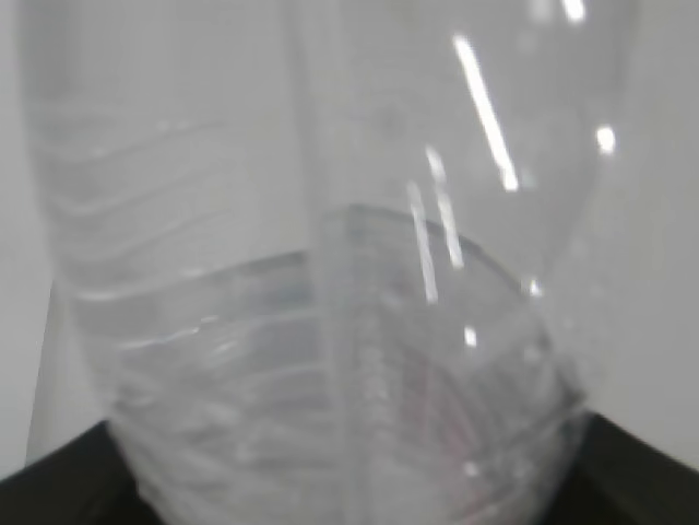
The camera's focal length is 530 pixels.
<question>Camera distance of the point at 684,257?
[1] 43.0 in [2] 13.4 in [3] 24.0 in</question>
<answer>[2] 13.4 in</answer>
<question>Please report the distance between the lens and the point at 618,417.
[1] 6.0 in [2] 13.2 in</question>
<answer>[2] 13.2 in</answer>
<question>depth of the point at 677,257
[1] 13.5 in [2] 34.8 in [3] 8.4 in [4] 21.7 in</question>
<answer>[1] 13.5 in</answer>
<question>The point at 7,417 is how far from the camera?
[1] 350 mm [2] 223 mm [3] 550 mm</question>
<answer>[1] 350 mm</answer>
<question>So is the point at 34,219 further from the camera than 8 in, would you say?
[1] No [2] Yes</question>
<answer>[2] Yes</answer>
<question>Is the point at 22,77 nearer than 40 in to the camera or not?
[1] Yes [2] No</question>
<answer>[1] Yes</answer>
